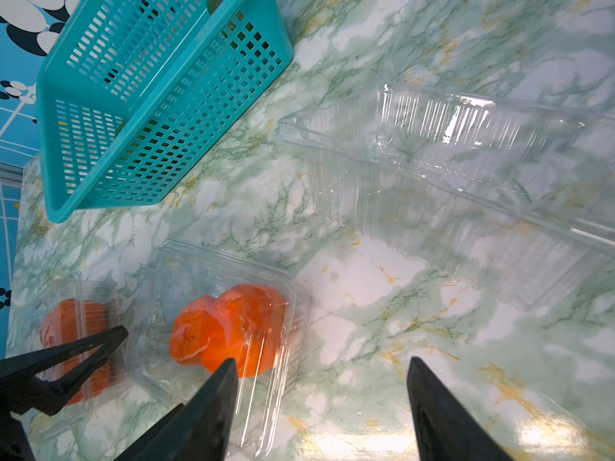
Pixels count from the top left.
**Tool tip moves 11 inches along its heading. Still short of the container at (509, 189) afterwards? True or false?**
false

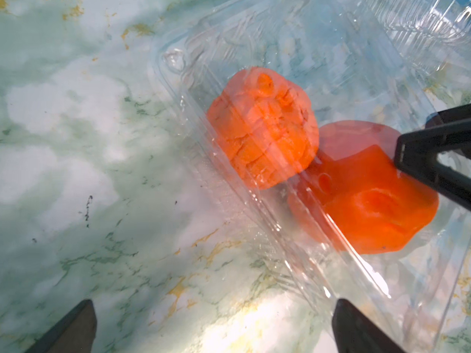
**Tool tip moves 3 inches along its heading. Still short of the container at (299, 27) afterwards? True or false?**
true

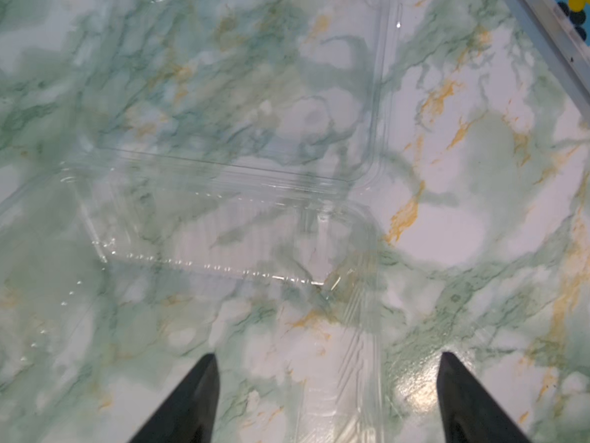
**Tool tip moves 8 inches along its heading. Still short of the container at (192, 242) afterwards? True or false?**
false

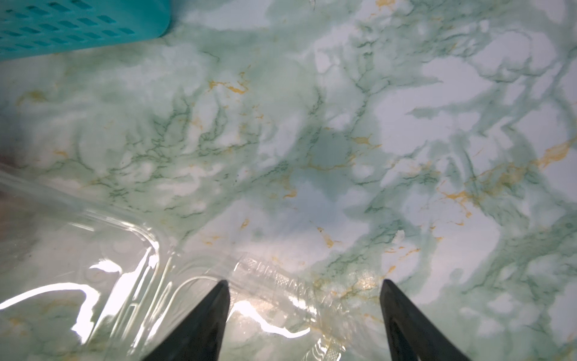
**Tool tip moves 2 inches along its heading. Still short of the container at (101, 285) afterwards? True or false?**
false

